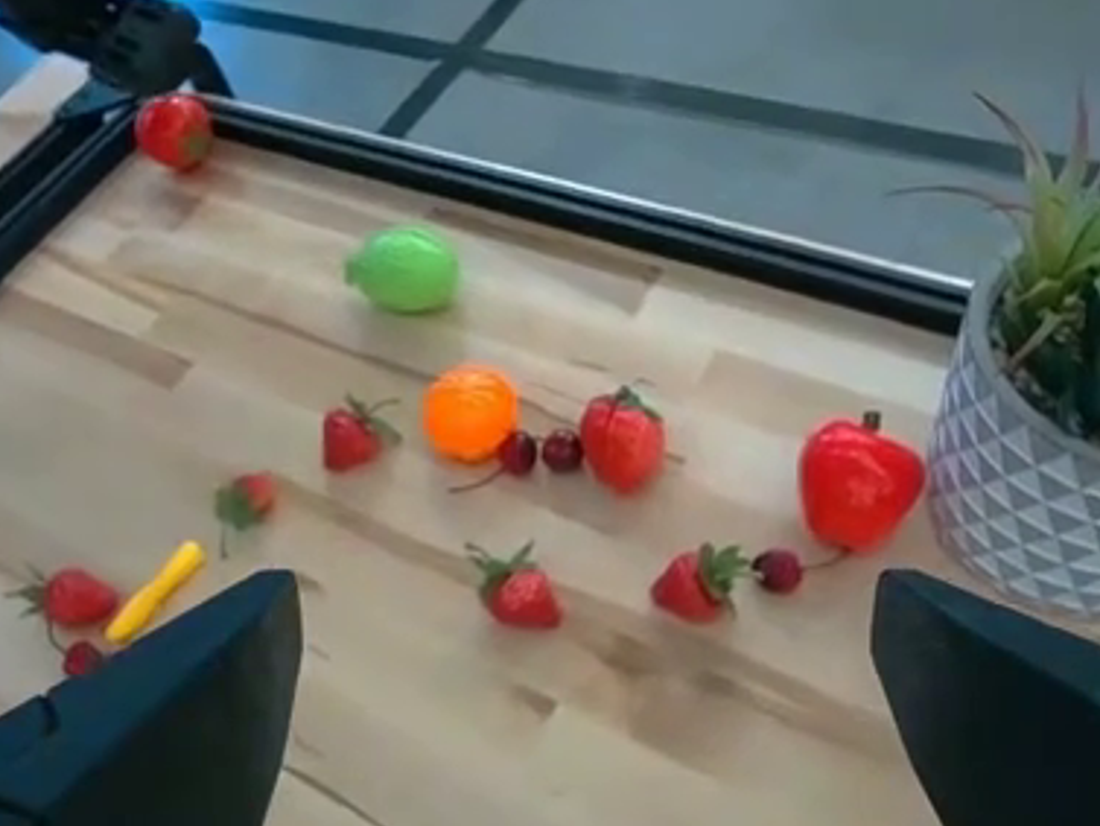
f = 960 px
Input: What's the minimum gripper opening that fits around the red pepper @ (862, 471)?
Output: 5.7 cm
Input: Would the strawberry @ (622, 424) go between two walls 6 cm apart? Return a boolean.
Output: true
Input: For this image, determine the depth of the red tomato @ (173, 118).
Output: 70.1 cm
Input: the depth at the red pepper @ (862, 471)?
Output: 43.1 cm
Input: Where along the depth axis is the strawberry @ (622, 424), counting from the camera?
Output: 47.9 cm
